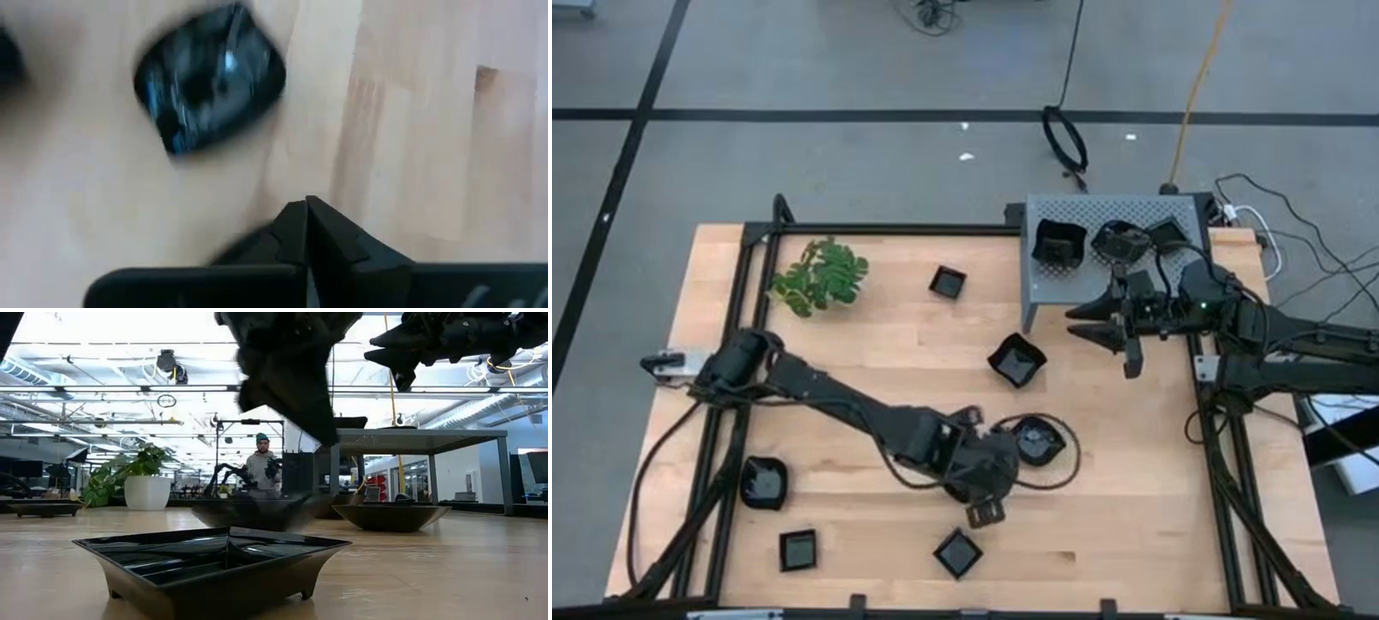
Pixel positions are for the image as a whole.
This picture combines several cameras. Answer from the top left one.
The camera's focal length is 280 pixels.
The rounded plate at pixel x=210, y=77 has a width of 0.080 m.
